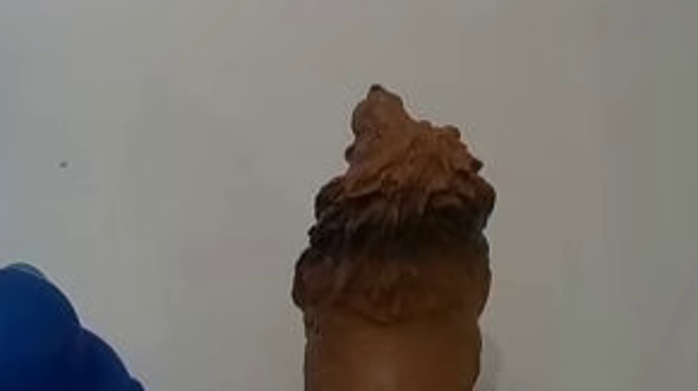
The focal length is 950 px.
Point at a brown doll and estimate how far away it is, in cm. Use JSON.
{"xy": [392, 320], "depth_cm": 16.4}
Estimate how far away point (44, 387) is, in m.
0.161
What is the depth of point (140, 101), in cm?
25.5
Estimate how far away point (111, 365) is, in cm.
18.1
